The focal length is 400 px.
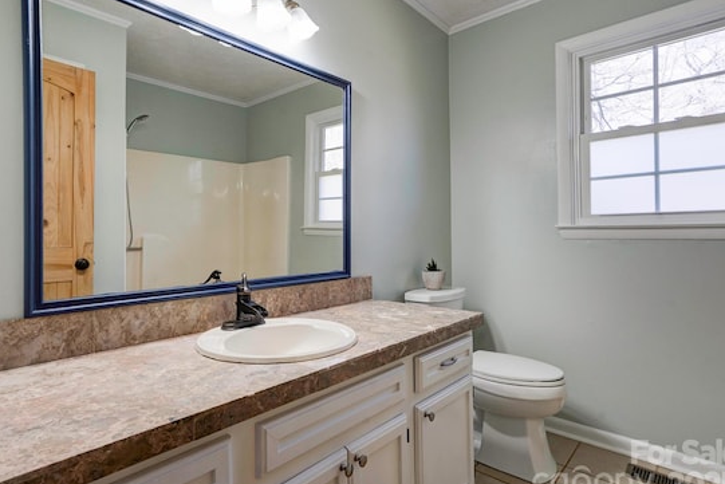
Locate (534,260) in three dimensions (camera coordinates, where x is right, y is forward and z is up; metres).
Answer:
(0.99, 2.41, -0.11)

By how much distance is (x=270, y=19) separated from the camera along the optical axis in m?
1.46

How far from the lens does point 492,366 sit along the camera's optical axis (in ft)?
6.61

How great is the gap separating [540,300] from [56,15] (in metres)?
2.49

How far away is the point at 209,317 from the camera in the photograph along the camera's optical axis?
4.39 feet

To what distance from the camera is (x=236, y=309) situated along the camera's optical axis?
139cm

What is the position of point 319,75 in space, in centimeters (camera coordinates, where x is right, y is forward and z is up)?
(-19, 176, 74)

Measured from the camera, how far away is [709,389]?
77.3 inches

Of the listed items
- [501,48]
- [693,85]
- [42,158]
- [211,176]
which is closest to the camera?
[42,158]

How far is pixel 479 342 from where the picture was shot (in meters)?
2.63

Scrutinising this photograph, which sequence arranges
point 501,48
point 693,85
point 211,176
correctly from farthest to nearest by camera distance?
1. point 501,48
2. point 693,85
3. point 211,176

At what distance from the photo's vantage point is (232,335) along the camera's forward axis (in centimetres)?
121

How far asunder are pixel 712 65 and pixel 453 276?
5.46 feet

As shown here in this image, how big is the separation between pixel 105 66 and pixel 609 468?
8.75ft

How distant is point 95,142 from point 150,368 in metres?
0.66

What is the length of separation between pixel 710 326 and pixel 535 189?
39.8 inches

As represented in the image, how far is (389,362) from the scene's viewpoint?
1.18 meters

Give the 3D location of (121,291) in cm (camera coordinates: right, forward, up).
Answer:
(-71, 115, -15)

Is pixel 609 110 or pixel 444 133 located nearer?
pixel 609 110

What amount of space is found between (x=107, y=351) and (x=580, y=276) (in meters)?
2.23

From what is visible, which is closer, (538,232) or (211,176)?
(211,176)

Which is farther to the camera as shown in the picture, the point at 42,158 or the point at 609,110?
the point at 609,110

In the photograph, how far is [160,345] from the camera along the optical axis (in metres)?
1.14
